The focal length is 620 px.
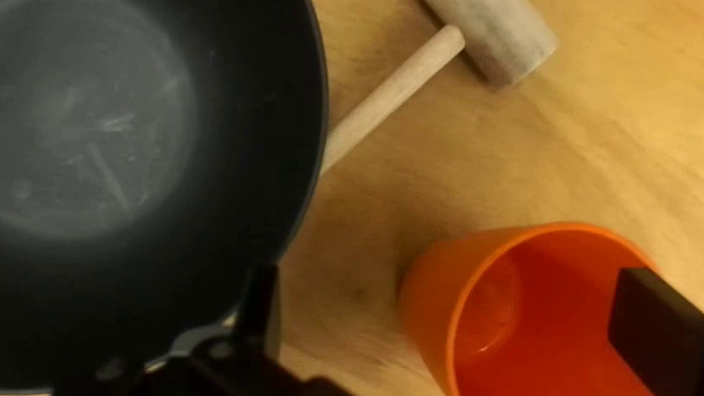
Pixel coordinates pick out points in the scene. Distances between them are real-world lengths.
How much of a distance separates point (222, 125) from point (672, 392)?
0.172 meters

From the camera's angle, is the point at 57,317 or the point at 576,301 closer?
the point at 57,317

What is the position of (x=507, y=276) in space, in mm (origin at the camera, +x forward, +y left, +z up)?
(277, -69, -35)

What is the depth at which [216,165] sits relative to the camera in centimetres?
23.8

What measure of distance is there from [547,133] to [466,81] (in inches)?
1.76

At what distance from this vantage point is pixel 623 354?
6.15 inches

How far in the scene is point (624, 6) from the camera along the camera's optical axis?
28.9 centimetres

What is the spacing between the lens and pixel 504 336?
0.906ft

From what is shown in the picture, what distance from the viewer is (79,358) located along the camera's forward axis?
0.642 feet

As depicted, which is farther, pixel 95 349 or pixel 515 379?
pixel 515 379

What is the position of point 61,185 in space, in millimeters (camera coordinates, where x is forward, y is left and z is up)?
(234, 111, 5)

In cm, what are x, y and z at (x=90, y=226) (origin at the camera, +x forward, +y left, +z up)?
(23.8, 10.1, -1.1)

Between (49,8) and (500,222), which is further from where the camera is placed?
(500,222)

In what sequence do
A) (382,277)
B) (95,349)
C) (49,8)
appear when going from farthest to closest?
(382,277), (49,8), (95,349)

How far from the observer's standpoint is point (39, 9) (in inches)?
9.09

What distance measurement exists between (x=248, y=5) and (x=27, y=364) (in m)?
0.136

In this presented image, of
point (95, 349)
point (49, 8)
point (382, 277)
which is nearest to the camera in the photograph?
point (95, 349)

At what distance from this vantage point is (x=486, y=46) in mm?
252

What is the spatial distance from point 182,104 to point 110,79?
28 mm

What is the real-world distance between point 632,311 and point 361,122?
0.430 ft

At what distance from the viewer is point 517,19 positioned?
0.806 feet

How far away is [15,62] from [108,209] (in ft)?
0.209

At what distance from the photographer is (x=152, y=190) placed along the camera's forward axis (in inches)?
9.57
